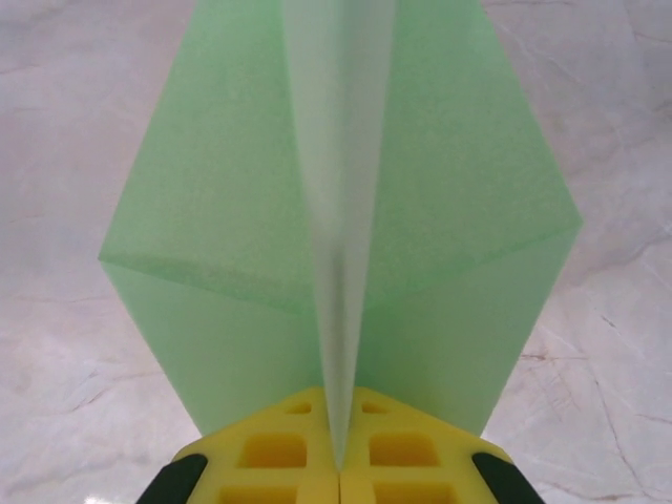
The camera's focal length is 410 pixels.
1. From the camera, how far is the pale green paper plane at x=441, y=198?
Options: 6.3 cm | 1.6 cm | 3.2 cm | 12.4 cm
12.4 cm
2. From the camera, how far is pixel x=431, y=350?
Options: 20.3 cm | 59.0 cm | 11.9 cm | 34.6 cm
11.9 cm
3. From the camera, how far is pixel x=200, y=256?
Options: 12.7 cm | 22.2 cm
12.7 cm
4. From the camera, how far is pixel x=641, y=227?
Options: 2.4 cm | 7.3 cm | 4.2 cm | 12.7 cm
12.7 cm
